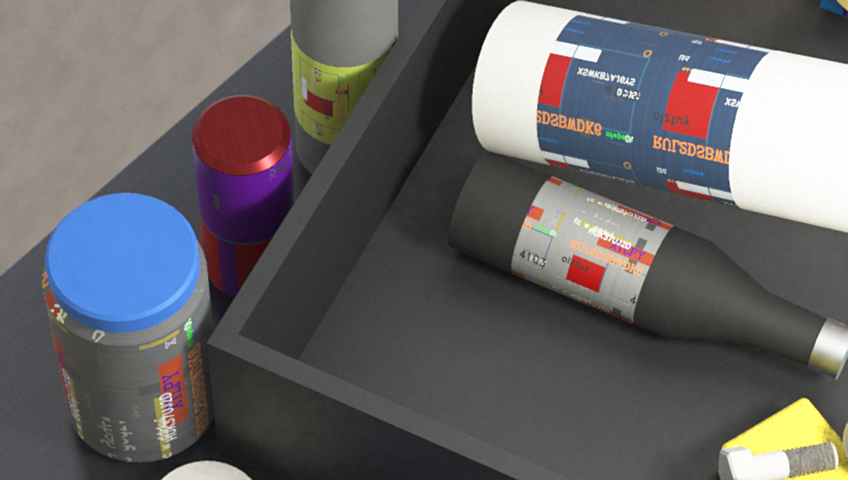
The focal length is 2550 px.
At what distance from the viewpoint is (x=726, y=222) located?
4.913ft

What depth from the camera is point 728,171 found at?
1361 mm

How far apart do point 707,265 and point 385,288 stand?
7.41 inches

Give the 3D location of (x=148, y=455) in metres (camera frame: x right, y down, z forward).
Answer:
(-0.151, 0.118, 1.395)

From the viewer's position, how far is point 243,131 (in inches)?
53.81

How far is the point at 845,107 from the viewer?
1331 mm

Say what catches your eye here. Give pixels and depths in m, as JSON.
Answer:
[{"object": "bottle", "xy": [630, 265], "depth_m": 1.414}, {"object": "can", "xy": [241, 184], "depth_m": 1.363}]

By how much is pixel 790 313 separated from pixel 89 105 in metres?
0.775

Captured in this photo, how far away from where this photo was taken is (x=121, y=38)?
1.990 meters

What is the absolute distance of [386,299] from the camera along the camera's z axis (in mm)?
1464

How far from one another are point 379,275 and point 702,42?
23.4 cm

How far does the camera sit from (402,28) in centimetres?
157.6

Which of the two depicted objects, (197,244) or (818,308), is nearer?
(197,244)

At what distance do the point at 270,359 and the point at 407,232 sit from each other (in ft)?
0.681

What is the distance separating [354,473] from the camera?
1.350 metres

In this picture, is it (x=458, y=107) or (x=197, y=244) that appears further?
(x=458, y=107)

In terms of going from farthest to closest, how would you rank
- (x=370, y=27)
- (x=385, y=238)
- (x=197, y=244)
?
(x=385, y=238) → (x=370, y=27) → (x=197, y=244)

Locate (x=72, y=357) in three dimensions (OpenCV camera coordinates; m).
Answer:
(-0.183, 0.061, 1.326)
